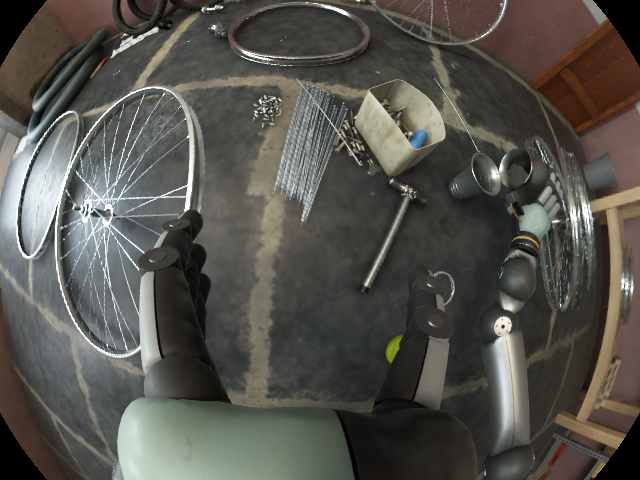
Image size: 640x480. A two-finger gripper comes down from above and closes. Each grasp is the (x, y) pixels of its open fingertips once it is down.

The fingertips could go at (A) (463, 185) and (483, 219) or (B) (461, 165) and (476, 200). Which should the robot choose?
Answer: B

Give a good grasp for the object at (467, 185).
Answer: [[459, 166], [478, 200]]

